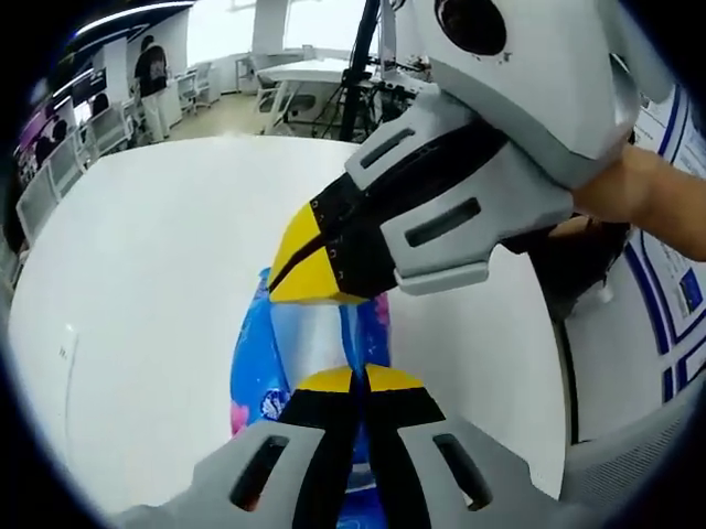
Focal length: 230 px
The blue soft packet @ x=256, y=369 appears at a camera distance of 11 cm.
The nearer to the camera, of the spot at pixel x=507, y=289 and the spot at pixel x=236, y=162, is the spot at pixel x=507, y=289.
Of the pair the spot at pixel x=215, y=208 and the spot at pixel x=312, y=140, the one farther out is the spot at pixel x=312, y=140.
